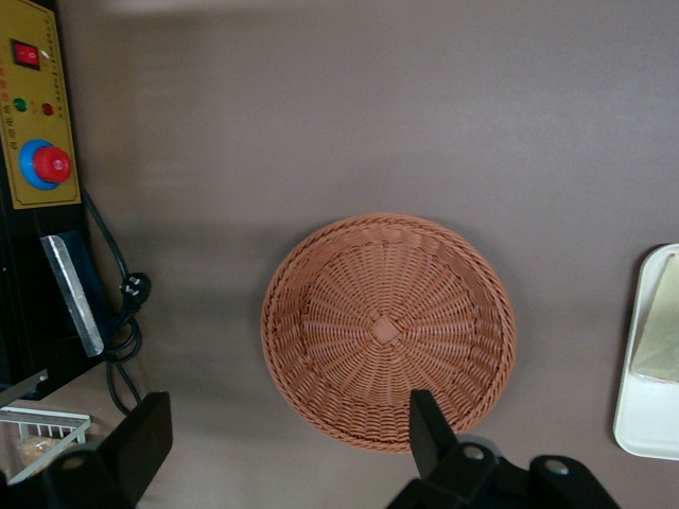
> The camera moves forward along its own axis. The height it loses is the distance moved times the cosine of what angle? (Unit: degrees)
15
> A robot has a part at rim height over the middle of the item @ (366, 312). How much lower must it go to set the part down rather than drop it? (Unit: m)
0.044
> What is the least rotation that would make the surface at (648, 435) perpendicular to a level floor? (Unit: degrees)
81
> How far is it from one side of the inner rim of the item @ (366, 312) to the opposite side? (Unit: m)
0.274
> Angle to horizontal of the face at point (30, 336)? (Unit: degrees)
86
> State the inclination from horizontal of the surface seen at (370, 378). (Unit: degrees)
1
